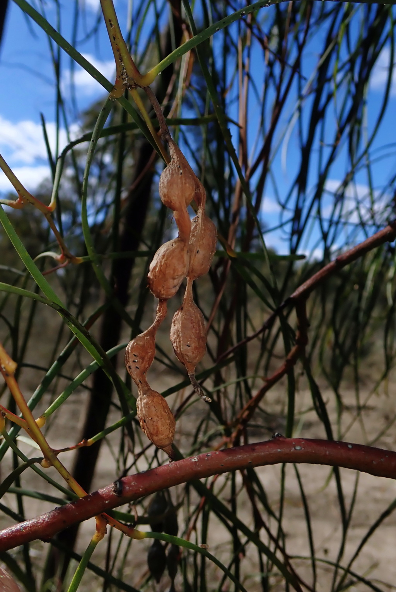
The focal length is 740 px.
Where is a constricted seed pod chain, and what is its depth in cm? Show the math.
Position in the image: (166, 286)
Edges: (157, 446), (169, 135)
Size in pixels = sqrt((169 - 157)^2 + (446 - 135)^2) = 311 px
Actual size ≈ 9.0 cm
Distance = focal length * actual size / size in pixels = 740 * 9.0 / 311 = 21.4 cm
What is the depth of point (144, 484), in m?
0.21
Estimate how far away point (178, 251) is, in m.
0.21
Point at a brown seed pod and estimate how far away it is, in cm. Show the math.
Position in the image: (189, 337)
Edges: (188, 279), (203, 399)
Size in pixels = sqrt((203 - 188)^2 + (399 - 279)^2) = 121 px
Actual size ≈ 3.5 cm
Distance = focal length * actual size / size in pixels = 740 * 3.5 / 121 = 21.4 cm
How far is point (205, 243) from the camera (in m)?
0.21
